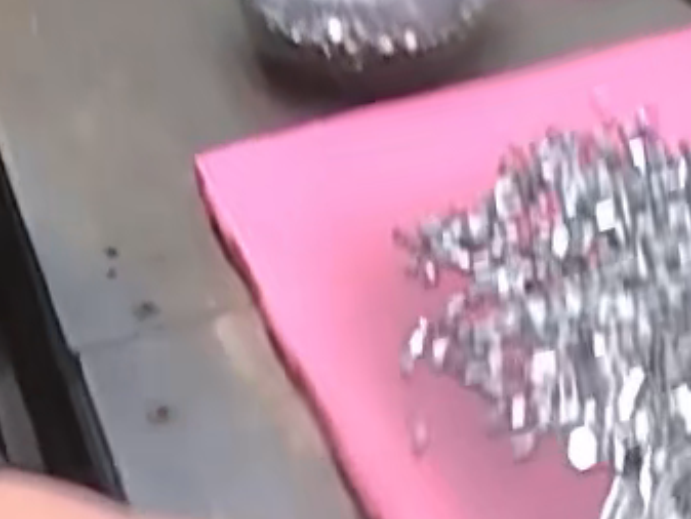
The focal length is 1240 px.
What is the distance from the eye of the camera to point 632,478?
0.338 m

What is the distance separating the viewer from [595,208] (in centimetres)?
41.7

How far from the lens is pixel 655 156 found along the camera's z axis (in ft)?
1.419

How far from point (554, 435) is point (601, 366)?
0.098ft

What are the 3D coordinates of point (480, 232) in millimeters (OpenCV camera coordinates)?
(44, -8, 406)

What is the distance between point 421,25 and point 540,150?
0.073 m

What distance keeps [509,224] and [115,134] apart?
0.552 ft

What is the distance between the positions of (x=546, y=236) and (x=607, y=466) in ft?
0.303

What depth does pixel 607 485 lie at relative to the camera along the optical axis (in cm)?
33.8

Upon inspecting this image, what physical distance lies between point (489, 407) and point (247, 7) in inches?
8.56

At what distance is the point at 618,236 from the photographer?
1.342 ft

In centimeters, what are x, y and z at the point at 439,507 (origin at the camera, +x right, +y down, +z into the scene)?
(2.6, 6.9, 34.2)

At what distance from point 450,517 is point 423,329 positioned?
0.063 metres

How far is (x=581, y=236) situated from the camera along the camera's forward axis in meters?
0.409

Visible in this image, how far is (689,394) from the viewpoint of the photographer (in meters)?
0.352

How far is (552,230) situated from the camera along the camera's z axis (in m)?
0.408

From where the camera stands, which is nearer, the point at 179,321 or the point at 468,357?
the point at 468,357

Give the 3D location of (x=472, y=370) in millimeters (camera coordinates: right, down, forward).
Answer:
(38, 33, 367)

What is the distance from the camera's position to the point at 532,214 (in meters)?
0.413
